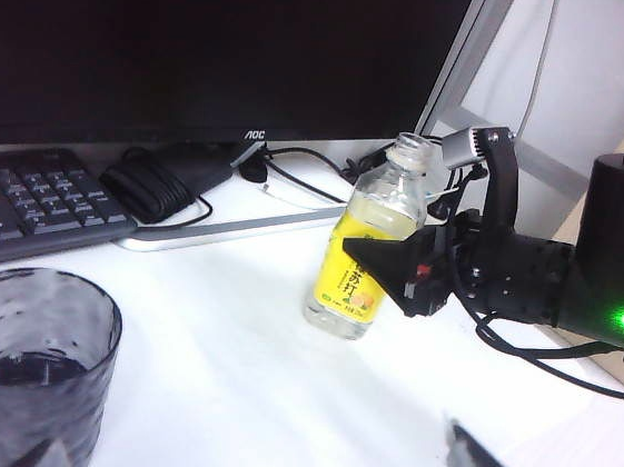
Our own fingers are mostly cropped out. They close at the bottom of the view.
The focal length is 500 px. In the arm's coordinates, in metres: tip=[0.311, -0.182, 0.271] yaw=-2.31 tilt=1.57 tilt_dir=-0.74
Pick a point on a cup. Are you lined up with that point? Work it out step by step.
Cup: pixel (26, 361)
Going straight down, the gripper lands: below the picture
Error right in the picture ≈ -0.095 m
Error up in the picture ≈ 0.124 m
Picture right, in the arm's axes = (cos(yaw), sin(yaw)) = (cos(-2.31), sin(-2.31)) = (-0.674, -0.739)
Picture up, in the arm's axes = (-sin(yaw), cos(yaw)) = (0.739, -0.674)
Move = error right × picture right + error up × picture up = -0.095 × (-0.674, -0.739) + 0.124 × (0.739, -0.674) = (0.156, -0.013) m
New position = tip + move = (0.311, -0.182) + (0.156, -0.013) = (0.467, -0.195) m
Length of the move = √(0.156² + (-0.013)²) = 0.157 m
Lined up (within 0.02 m)? 0.157 ≥ 0.02, so no
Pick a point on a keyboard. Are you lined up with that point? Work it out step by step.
Keyboard: pixel (13, 199)
Going straight down, the gripper lands: below the picture
Error right in the picture ≈ -0.191 m
Error up in the picture ≈ 0.304 m
Picture right, in the arm's axes = (cos(yaw), sin(yaw)) = (cos(-2.31), sin(-2.31)) = (-0.674, -0.739)
Picture up, in the arm's axes = (-sin(yaw), cos(yaw)) = (0.739, -0.674)
Move = error right × picture right + error up × picture up = -0.191 × (-0.674, -0.739) + 0.304 × (0.739, -0.674) = (0.353, -0.064) m
New position = tip + move = (0.311, -0.182) + (0.353, -0.064) = (0.664, -0.246) m
Length of the move = √(0.353² + (-0.064)²) = 0.359 m
Lined up (within 0.02 m)? 0.359 ≥ 0.02, so no
